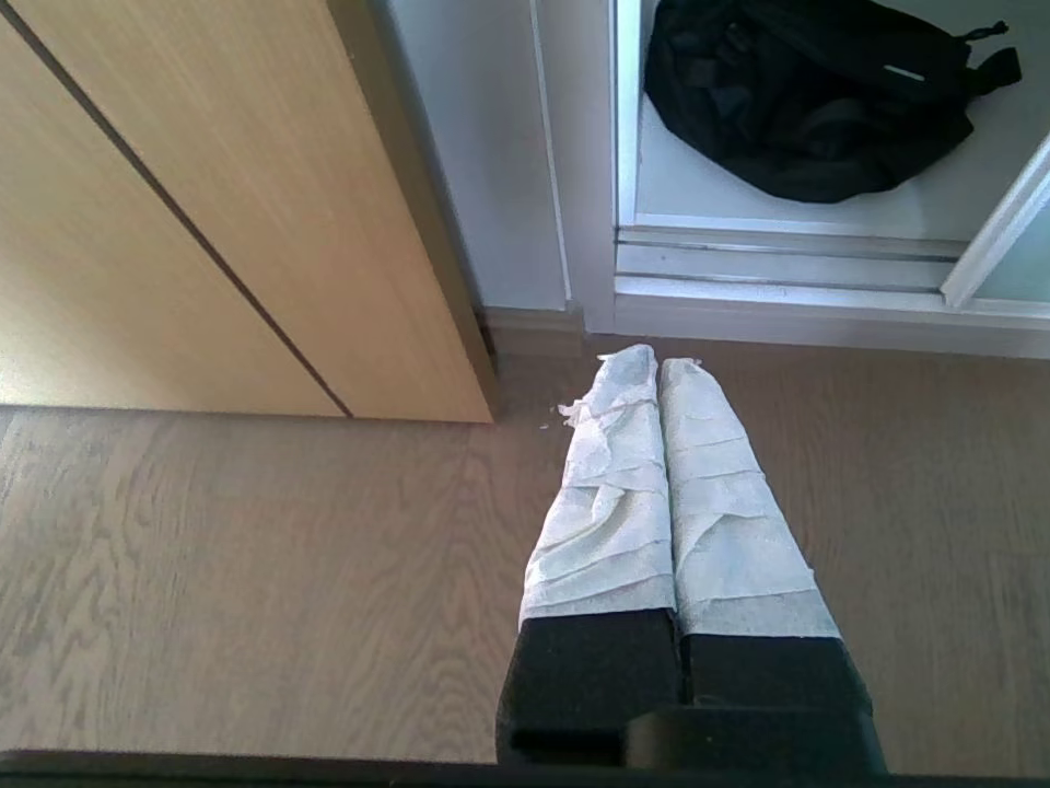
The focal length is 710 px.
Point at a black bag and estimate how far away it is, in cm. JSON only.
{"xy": [817, 91], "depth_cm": 76.4}
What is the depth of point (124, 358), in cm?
65.2
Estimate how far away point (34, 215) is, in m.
0.46
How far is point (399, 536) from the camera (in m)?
0.73
